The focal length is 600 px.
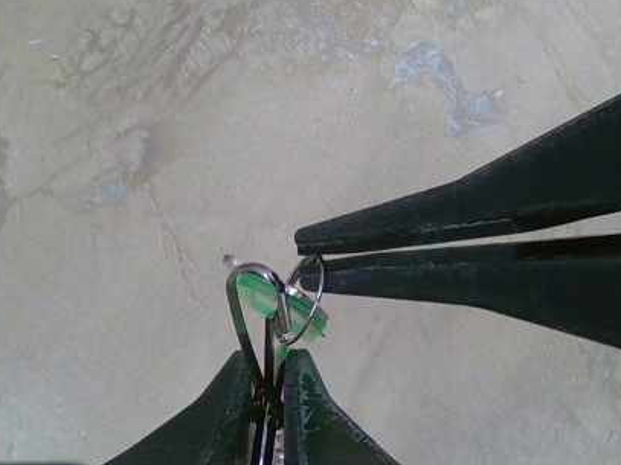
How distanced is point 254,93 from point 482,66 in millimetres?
114

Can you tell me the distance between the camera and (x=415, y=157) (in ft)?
0.920

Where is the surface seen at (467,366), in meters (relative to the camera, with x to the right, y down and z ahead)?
(0.068, 0.058, 0.256)

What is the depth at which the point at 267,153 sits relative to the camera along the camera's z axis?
27.5cm

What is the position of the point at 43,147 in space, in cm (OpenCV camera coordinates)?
(-12.0, -3.8, 26.7)

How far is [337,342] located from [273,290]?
14.0 centimetres

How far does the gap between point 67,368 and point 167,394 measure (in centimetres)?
4.3

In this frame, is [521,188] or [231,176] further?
[231,176]

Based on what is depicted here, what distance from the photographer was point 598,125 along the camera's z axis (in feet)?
0.247

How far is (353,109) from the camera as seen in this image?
0.933 feet

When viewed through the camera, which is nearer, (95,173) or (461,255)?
(461,255)

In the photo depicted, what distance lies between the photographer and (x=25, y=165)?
0.866 ft

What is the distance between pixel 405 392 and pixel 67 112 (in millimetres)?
196

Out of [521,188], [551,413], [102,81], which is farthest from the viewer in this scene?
[102,81]

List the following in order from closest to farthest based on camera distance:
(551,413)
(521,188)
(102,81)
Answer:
(521,188), (551,413), (102,81)

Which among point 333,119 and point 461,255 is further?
point 333,119

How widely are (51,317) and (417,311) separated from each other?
0.515 ft

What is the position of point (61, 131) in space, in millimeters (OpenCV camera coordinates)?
(-113, -45, 270)

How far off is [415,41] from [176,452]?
0.258 metres

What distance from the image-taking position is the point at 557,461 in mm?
248

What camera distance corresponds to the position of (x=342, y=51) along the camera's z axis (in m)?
0.293

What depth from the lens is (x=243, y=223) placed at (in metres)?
0.265

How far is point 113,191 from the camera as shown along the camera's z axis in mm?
264
